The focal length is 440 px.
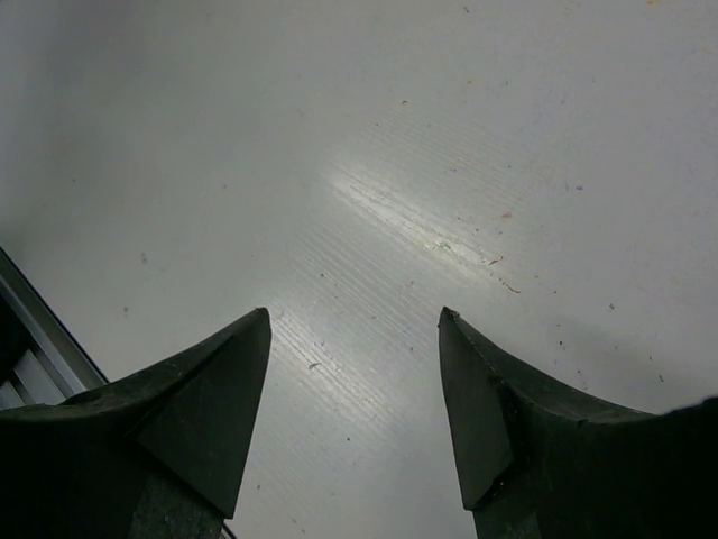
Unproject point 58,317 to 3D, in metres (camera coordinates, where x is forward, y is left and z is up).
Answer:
(0.348, 0.247, -0.040)

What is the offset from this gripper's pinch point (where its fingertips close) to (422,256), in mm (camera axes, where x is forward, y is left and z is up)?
(114, -38, 25)

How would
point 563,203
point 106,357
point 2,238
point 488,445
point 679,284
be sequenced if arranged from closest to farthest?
point 488,445
point 679,284
point 563,203
point 106,357
point 2,238

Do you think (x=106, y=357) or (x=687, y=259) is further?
(x=106, y=357)

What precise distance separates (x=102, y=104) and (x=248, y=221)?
0.206 metres

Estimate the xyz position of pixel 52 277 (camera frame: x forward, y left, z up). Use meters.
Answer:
(0.360, 0.261, -0.009)

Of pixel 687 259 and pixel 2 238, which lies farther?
pixel 2 238

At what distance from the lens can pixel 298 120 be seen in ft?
1.032

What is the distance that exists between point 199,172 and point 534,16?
0.255m

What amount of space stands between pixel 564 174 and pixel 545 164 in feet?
0.040

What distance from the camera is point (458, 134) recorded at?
10.75 inches

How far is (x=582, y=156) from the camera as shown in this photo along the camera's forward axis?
24.6 centimetres

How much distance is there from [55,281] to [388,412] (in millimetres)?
299

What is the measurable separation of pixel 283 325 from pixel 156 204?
0.151m

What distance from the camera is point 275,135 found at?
318 millimetres

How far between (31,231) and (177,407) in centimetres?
40.3

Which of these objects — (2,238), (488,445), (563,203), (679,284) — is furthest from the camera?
(2,238)

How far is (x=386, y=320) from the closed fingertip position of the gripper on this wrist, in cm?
11.4

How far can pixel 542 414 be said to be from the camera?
0.065 meters

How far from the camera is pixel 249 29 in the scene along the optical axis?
351 mm

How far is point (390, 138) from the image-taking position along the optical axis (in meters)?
0.287

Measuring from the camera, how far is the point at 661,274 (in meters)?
0.221

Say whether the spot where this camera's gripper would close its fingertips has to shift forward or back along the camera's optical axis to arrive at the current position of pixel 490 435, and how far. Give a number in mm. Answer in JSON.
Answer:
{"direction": "back", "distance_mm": 66}

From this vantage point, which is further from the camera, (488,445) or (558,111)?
(558,111)

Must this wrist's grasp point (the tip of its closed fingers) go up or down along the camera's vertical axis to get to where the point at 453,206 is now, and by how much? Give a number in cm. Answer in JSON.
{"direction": "up", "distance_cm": 5.5}

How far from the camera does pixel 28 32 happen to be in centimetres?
45.2

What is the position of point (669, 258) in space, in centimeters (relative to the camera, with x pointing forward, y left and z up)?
(22.1, -15.3, 0.4)
